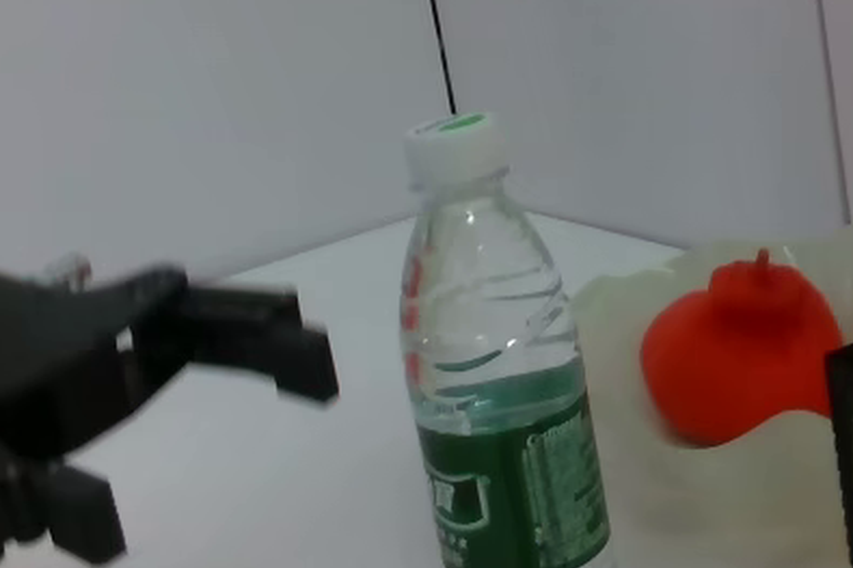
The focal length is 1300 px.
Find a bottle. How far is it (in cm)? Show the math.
Pixel: (502, 411)
Edge pixels: (410, 392), (582, 362)
Span in the image = √((582 − 410)² + (392 − 362)²) = 175 px
Real span ≈ 5.8 cm
Depth = focal length × real span ÷ span in the image = 1300 × 5.8 ÷ 175 = 43.1 cm
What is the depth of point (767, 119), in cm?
74.3
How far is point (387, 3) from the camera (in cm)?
100.7
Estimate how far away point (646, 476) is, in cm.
53.9
